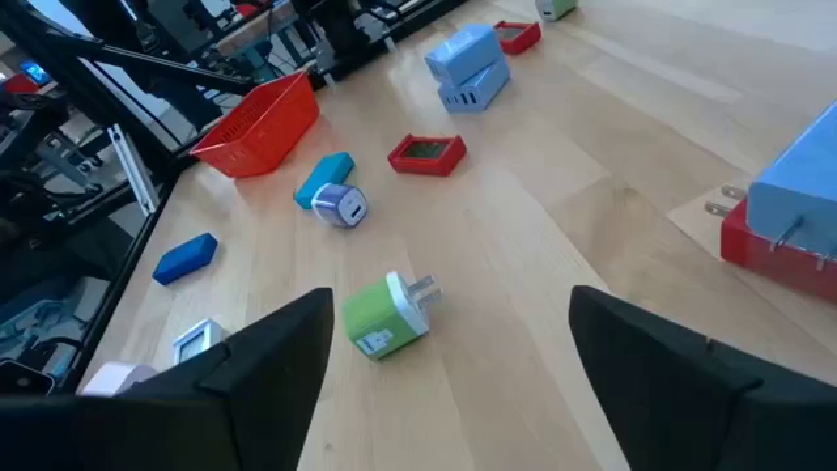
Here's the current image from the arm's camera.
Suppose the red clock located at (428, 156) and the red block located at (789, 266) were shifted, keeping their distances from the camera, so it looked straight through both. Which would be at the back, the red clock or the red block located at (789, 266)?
The red clock.
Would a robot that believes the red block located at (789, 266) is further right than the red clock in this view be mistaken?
No.
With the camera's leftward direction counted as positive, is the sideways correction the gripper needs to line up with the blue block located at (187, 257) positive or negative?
Positive.
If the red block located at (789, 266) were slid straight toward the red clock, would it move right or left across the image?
Left.
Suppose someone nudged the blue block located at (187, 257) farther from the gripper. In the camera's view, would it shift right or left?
Left.
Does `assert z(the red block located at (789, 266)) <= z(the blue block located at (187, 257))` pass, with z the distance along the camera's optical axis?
Yes.
